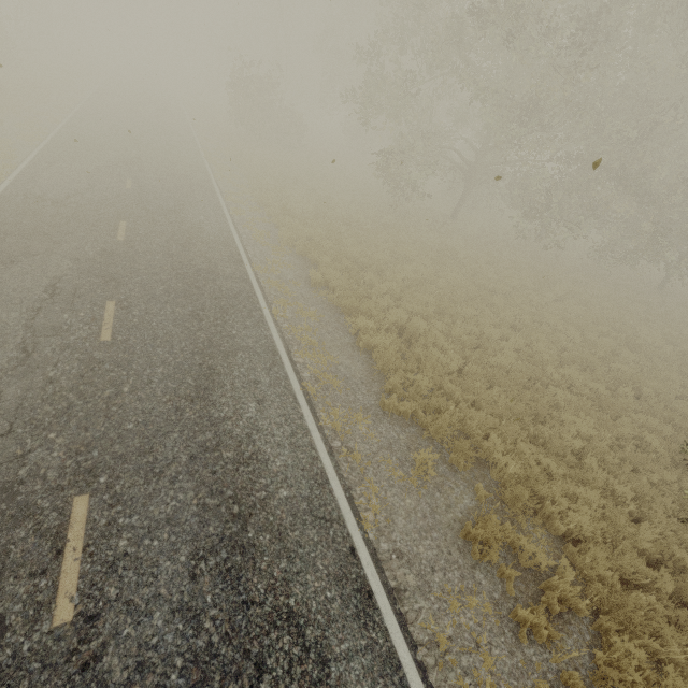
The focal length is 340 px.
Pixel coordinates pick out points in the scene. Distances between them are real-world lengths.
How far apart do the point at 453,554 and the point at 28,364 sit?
815 centimetres

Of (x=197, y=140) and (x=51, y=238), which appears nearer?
(x=51, y=238)

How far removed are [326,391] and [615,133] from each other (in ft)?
60.9

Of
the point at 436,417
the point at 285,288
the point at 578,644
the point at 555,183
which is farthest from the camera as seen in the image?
the point at 555,183

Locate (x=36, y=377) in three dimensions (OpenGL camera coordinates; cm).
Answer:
(-544, -60, -607)

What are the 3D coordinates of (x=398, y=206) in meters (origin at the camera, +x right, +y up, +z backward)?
(3.40, 8.58, -21.53)

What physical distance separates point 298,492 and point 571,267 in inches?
881

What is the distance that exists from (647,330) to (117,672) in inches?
786

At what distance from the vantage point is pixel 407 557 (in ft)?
17.9

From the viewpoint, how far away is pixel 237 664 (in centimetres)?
384

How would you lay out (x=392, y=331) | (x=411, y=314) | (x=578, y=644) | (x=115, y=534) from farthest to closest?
(x=411, y=314) > (x=392, y=331) > (x=578, y=644) > (x=115, y=534)

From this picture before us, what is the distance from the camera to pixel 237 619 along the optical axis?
4.14 meters

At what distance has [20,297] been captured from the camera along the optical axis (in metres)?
7.60

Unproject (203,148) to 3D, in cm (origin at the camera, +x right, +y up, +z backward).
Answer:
(-926, 1288, -2270)

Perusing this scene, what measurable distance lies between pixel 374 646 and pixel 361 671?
30 cm

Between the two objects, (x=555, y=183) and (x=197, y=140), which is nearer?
(x=555, y=183)

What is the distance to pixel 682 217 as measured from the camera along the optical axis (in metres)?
17.8

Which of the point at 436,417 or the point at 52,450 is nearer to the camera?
the point at 52,450

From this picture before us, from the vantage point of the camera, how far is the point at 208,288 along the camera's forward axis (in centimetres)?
967

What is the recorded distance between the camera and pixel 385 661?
4230 mm

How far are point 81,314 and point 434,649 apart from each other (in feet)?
29.4

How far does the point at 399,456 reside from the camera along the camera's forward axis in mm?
6961

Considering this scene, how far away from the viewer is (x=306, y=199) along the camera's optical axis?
19062 mm
